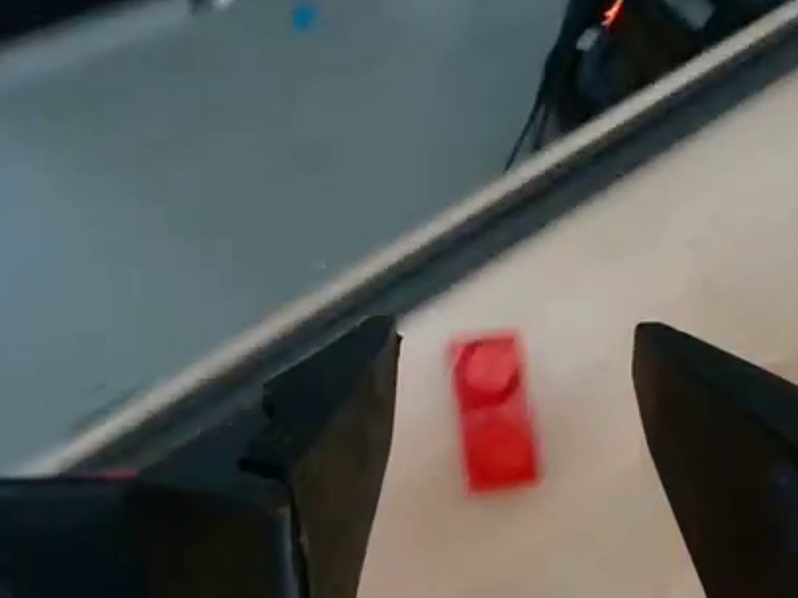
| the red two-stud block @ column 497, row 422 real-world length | 6.1 centimetres |
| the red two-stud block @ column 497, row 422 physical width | 2.9 centimetres |
